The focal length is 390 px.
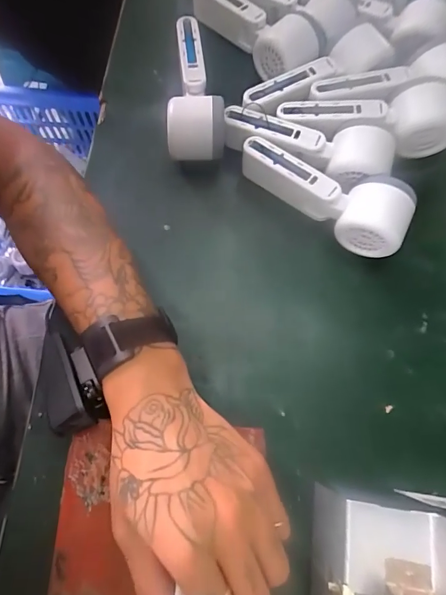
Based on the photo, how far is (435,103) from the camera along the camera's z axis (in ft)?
1.203

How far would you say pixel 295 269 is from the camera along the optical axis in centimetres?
37.4

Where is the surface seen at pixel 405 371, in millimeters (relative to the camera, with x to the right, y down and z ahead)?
(161, 65, 361)

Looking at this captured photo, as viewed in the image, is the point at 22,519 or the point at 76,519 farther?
the point at 22,519

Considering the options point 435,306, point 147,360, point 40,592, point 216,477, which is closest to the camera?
point 216,477

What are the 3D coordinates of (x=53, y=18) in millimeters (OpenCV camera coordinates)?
(-290, -475, 639)

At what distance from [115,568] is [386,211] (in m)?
0.343

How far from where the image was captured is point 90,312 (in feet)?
0.901

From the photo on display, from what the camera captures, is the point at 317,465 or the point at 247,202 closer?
the point at 317,465

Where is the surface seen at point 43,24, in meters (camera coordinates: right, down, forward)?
(-0.317, -0.482, 0.661)

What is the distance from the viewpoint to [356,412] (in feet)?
1.147

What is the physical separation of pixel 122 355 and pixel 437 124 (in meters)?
0.352

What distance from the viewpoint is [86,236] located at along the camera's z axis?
0.974 feet

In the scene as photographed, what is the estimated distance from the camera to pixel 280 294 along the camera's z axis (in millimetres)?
370

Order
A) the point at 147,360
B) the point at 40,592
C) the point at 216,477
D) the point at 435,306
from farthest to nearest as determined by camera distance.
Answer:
1. the point at 435,306
2. the point at 40,592
3. the point at 147,360
4. the point at 216,477

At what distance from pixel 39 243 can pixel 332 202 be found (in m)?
0.255

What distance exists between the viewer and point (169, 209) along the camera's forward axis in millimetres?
392

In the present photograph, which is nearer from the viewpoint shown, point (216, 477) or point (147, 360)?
point (216, 477)

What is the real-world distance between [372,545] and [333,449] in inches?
3.78

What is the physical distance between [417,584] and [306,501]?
0.321 ft

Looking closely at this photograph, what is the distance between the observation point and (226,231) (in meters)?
0.391

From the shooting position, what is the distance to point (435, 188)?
0.404 metres

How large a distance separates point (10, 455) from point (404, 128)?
1.774 feet
